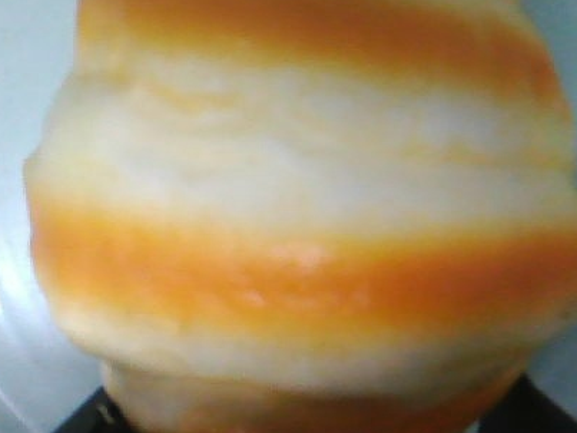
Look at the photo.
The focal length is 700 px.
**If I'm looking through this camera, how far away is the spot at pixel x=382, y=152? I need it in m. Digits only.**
0.085

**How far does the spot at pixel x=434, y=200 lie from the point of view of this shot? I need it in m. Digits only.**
0.085

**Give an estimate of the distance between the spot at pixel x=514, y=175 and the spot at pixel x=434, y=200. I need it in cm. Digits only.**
1.3

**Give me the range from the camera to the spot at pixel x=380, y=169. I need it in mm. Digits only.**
84

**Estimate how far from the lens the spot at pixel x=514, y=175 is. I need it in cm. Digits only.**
9.0

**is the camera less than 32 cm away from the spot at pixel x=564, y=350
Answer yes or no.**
Yes

